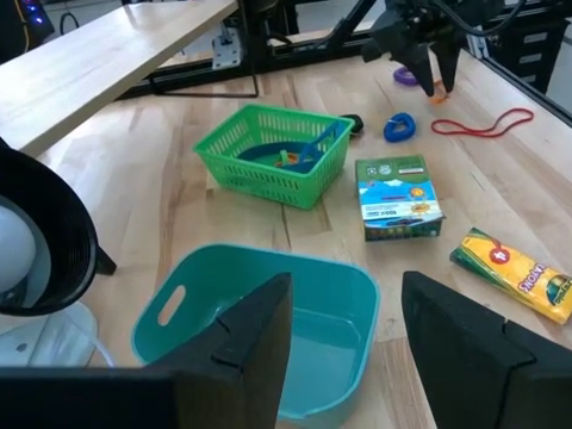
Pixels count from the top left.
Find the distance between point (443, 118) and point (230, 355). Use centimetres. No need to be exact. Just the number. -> 52
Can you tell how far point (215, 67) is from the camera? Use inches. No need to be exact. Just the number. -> 28
